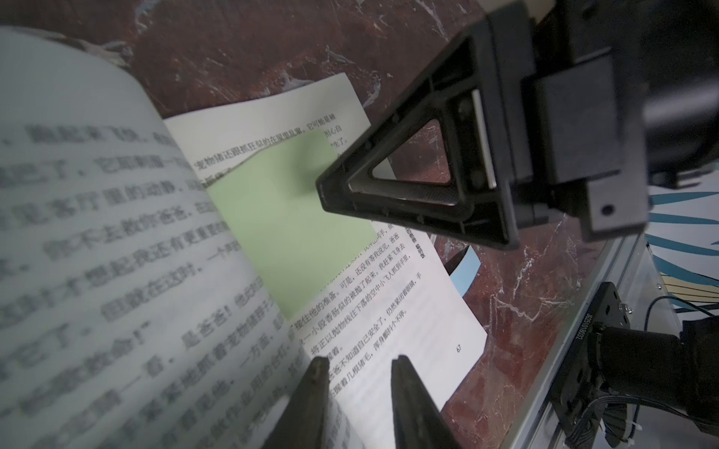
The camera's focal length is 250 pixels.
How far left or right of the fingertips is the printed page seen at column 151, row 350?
Left by 5.5 centimetres.
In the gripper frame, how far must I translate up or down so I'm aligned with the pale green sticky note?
Up by 1.8 centimetres.
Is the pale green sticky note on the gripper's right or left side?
Left.
